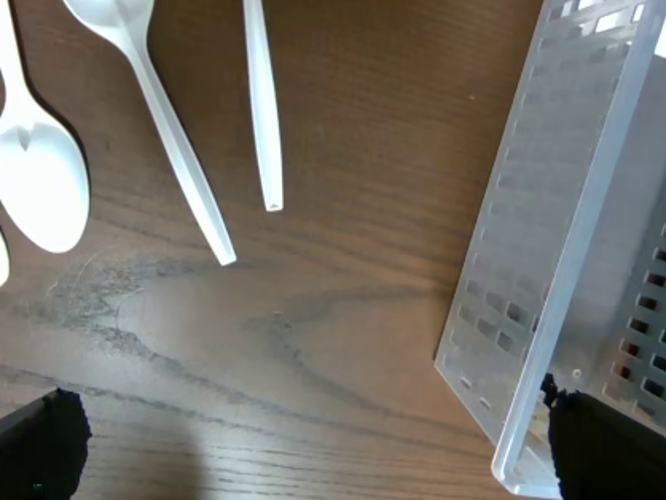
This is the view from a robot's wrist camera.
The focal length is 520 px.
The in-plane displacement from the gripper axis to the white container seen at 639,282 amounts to 18.4 centimetres to the right and 7.8 centimetres down.
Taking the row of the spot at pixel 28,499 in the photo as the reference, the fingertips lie above it.
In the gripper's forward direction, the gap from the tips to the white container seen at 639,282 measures 17.7 centimetres.
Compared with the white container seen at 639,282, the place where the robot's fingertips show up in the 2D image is lower.
